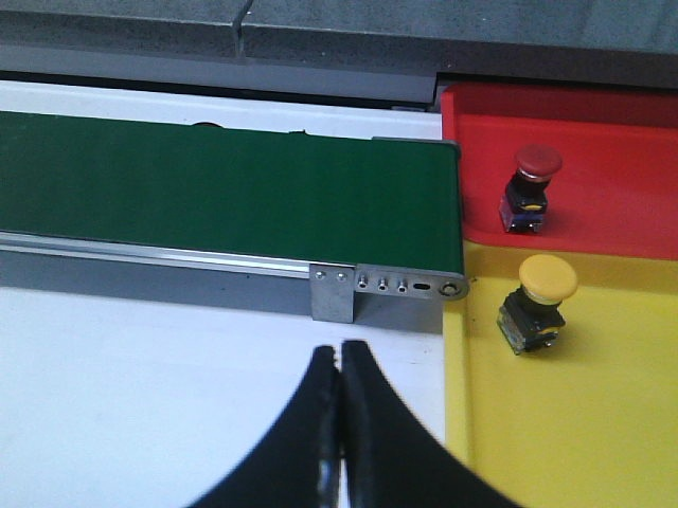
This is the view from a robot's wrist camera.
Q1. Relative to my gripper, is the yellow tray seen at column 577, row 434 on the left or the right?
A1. From what I can see, right.

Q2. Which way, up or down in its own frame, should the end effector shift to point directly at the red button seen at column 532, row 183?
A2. The gripper should go down.

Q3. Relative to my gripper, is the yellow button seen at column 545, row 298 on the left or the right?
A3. From what I can see, right.

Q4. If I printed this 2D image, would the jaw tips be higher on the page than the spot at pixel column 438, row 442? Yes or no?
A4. Yes.

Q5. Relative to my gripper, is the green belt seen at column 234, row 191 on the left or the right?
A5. From what I can see, left.

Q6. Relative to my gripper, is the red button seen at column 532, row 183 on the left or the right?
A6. From what I can see, right.

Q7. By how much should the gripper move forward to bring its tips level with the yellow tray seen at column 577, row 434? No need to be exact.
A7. Approximately 19cm.

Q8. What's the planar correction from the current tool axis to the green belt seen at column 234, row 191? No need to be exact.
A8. Move the gripper 9cm left and 4cm down.

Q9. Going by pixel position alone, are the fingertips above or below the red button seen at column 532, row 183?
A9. The fingertips appear below the red button seen at column 532, row 183 in the picture.

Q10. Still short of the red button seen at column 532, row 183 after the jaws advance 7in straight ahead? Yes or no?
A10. Yes

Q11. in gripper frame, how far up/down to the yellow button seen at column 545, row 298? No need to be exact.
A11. Shift 9cm down.

